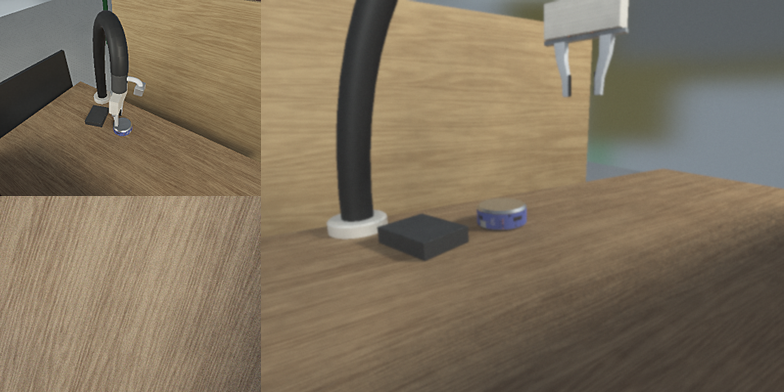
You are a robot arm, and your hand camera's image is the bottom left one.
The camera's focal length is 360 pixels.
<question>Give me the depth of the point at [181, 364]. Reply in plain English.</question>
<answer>The range from the camera to the point at [181, 364] is 36.1 centimeters.</answer>
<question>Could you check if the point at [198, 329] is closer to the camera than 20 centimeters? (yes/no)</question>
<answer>No</answer>
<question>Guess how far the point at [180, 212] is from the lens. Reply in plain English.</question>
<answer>Measured from the camera, the point at [180, 212] is 34.0 centimeters away.</answer>
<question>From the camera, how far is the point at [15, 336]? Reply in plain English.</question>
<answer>The range from the camera to the point at [15, 336] is 33.3 centimeters.</answer>
